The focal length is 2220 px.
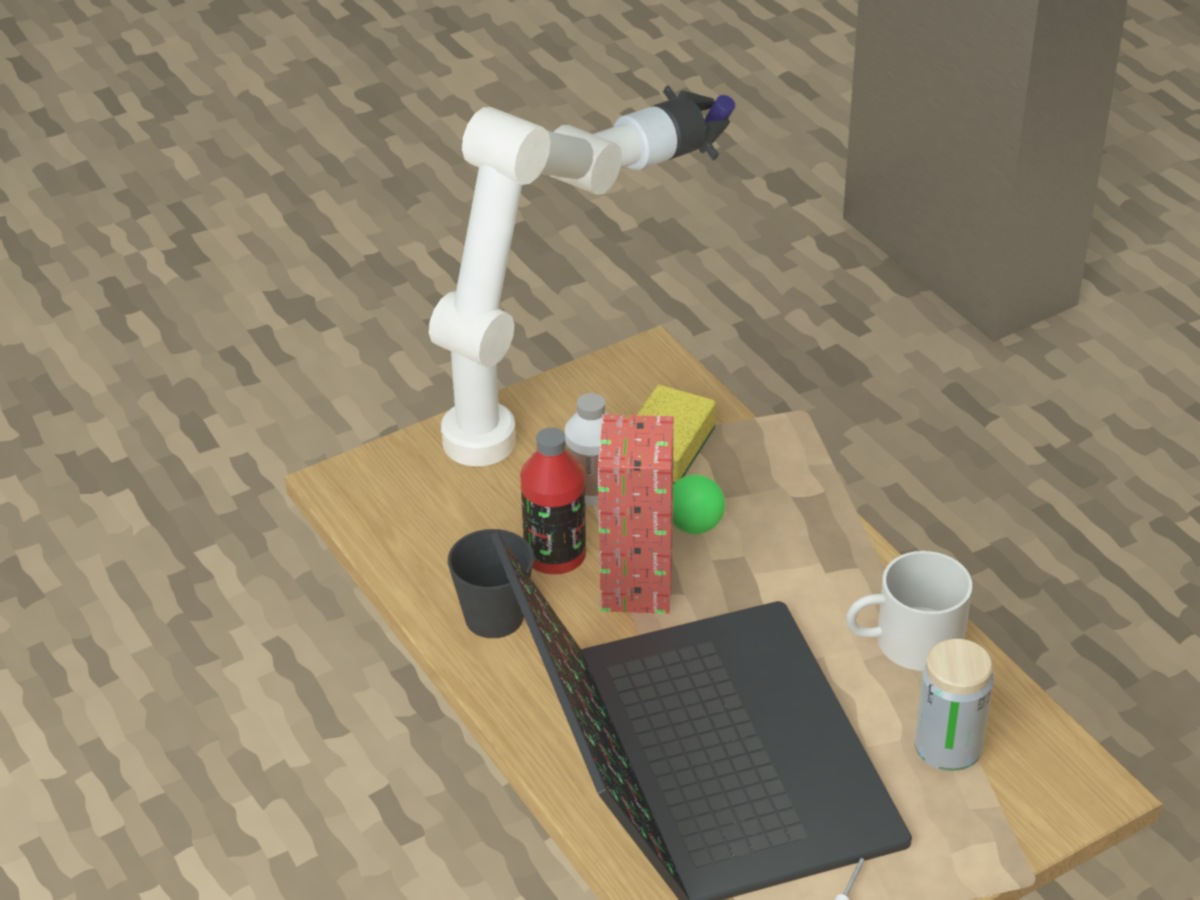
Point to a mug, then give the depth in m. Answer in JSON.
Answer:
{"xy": [920, 592], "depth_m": 2.280}

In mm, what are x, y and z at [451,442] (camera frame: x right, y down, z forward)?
(-165, -8, 2460)

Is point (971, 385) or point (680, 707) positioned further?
point (971, 385)

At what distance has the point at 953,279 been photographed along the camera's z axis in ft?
12.495

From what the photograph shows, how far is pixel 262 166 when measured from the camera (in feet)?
13.796

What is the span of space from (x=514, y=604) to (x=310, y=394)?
1530mm

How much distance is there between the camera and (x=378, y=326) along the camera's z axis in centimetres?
383.4

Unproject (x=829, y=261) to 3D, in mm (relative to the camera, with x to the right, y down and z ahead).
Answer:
(409, -336, 3956)

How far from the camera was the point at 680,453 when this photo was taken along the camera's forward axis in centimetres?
242.3

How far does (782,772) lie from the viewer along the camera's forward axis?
2121 millimetres

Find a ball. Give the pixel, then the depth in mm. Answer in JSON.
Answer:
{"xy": [697, 504], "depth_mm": 2343}

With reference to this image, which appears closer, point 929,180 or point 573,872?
point 573,872

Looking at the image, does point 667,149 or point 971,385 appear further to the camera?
point 971,385

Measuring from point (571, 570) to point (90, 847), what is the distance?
100.9 centimetres

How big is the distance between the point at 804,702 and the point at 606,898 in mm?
294

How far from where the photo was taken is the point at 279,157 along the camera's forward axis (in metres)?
4.227

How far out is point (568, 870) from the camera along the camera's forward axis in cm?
295.4

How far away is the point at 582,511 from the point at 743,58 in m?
2.341

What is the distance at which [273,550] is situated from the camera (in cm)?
342.1
